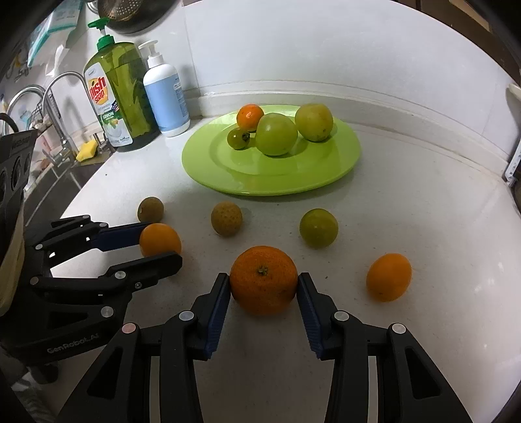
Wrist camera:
If a banner gradually covered the image from the bottom up, which of the green dish soap bottle at pixel (119,93) or the round mandarin at pixel (263,279) would be hidden first?
Options: the round mandarin | the green dish soap bottle
the round mandarin
In the camera image, the round mandarin at pixel (263,279) is absent from which side of the green dish soap bottle at pixel (119,93): left or right?
Options: left | right
left
To place a cup beside the green dish soap bottle at pixel (119,93) on the side away from the round mandarin at pixel (263,279), should it go right or left of the green dish soap bottle at pixel (119,93) in the image?
Options: left | right
left
Suppose the green dish soap bottle at pixel (119,93) and the round mandarin at pixel (263,279) were aligned directly in front of the lens, one behind the other. Which would be hidden, the green dish soap bottle at pixel (119,93) or the round mandarin at pixel (263,279)?
Options: the green dish soap bottle | the round mandarin
the green dish soap bottle
